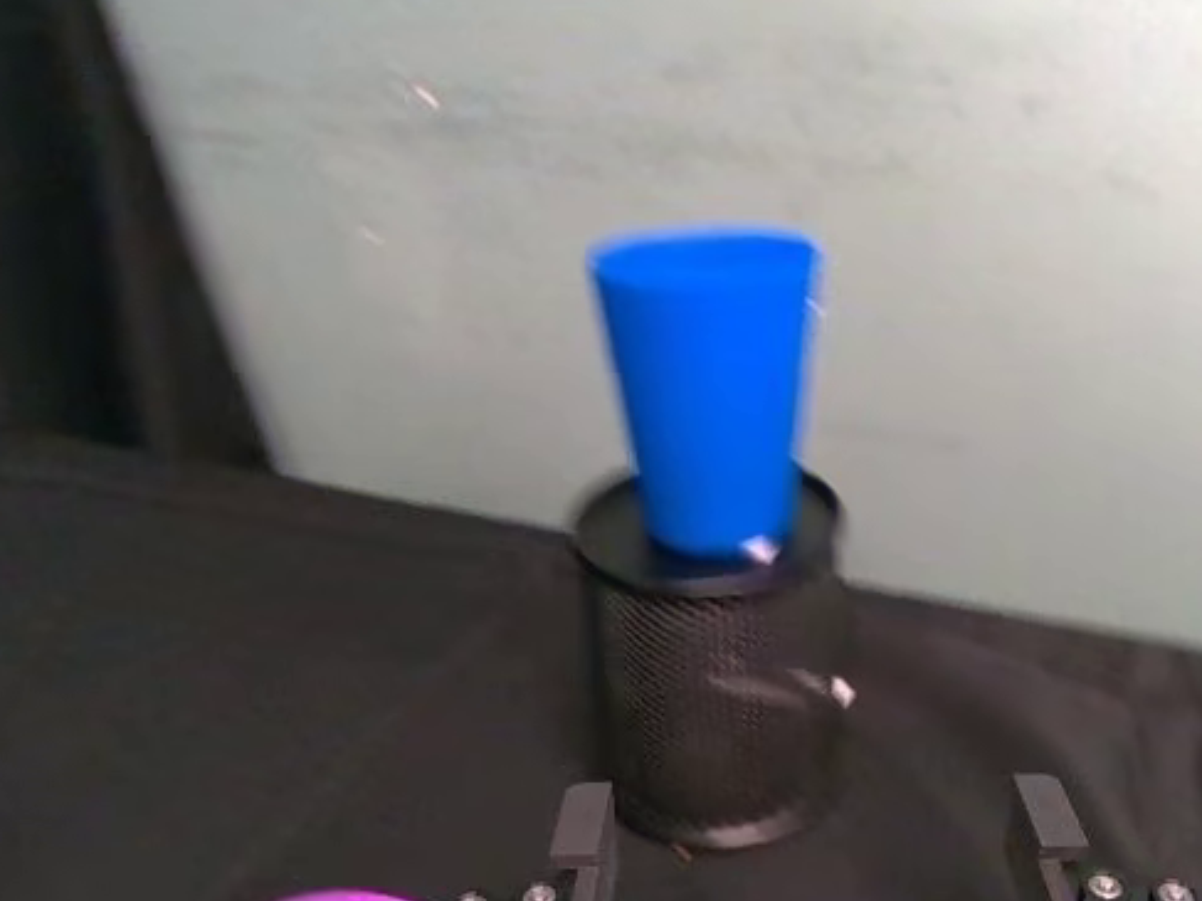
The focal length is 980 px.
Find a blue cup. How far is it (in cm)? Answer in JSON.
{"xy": [702, 304], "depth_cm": 23.7}
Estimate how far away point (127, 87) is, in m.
0.816
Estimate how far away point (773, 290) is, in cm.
24.1
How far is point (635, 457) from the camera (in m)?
0.276
